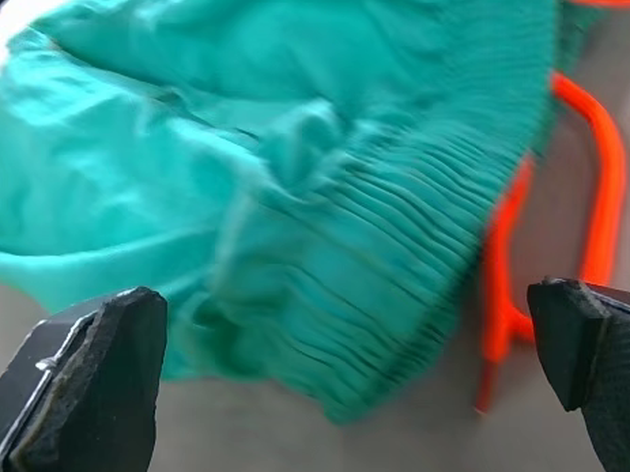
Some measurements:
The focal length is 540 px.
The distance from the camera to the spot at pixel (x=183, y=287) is 5 in.
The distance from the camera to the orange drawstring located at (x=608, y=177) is 5 in.
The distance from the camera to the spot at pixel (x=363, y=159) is 4 in.
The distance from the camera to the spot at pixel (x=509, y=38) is 5 in.
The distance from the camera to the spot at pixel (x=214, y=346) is 5 in.
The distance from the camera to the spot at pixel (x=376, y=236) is 4 in.
